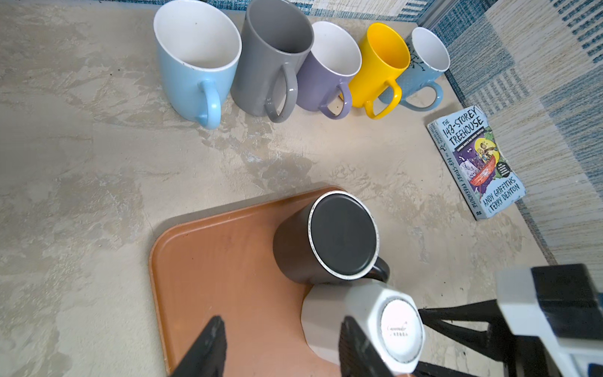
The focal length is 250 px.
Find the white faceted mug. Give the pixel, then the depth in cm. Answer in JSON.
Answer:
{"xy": [387, 328], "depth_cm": 21.6}

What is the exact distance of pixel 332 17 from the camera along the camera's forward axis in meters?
0.52

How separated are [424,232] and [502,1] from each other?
0.51 meters

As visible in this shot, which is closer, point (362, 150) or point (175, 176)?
point (175, 176)

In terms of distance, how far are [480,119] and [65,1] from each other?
0.73 metres

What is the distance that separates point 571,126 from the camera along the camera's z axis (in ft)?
1.71

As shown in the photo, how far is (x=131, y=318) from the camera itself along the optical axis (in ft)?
0.76

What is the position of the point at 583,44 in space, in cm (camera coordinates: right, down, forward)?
(50.2, -24.0, 48.7)

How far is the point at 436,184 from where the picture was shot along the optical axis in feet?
1.58

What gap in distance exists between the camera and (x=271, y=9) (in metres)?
0.29

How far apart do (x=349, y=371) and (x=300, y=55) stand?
0.892 ft

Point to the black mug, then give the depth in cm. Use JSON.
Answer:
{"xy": [337, 235], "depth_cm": 24.2}

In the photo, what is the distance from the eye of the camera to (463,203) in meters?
0.50

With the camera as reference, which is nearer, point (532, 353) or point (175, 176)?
point (532, 353)

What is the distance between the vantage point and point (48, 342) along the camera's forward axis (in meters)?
0.20

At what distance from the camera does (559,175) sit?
550 mm

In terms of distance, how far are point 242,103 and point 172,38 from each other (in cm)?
10.7

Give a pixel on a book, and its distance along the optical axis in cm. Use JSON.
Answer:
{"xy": [478, 161], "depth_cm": 52.0}

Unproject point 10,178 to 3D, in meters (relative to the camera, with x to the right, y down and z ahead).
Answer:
(-0.281, -0.008, 0.223)

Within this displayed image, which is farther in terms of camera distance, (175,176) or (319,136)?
(319,136)
